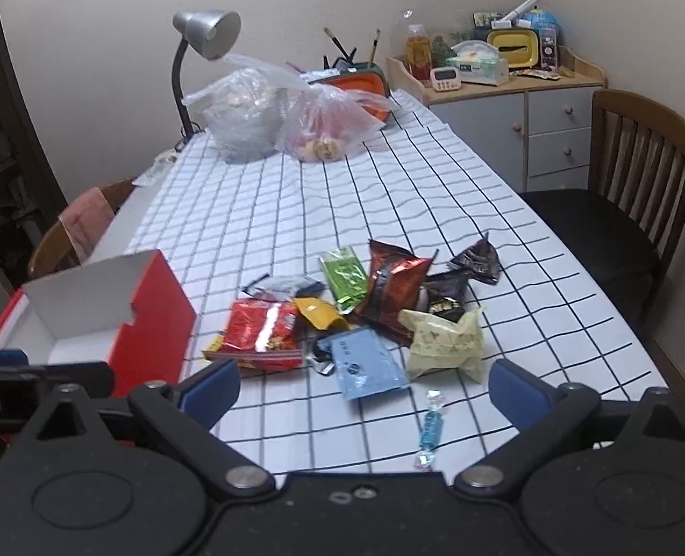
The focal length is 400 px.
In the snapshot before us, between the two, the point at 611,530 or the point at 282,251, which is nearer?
the point at 611,530

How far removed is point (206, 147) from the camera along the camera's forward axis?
1010 mm

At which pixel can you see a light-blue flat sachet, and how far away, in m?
(367,367), 0.356 m

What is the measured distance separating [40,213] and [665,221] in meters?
3.72

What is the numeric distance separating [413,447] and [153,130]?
1.26m

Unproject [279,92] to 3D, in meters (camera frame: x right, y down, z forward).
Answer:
(-0.148, -0.420, 0.833)

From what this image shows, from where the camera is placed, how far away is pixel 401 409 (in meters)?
0.34

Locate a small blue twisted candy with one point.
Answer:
(431, 427)

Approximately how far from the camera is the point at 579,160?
1052mm

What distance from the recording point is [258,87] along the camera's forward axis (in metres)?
0.83

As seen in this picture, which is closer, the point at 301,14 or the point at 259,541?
the point at 259,541

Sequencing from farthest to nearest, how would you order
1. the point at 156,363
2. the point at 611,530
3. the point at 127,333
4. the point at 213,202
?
the point at 213,202 → the point at 156,363 → the point at 127,333 → the point at 611,530

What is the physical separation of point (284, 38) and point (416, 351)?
1.10 metres

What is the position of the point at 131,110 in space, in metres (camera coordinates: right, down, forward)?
(-0.704, -0.543, 1.105)

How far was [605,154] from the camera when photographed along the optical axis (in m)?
0.99

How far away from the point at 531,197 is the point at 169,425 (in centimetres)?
120.2

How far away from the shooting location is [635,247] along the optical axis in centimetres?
83.5

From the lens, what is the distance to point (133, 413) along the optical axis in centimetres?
8.1

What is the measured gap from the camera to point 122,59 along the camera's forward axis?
1.00 meters
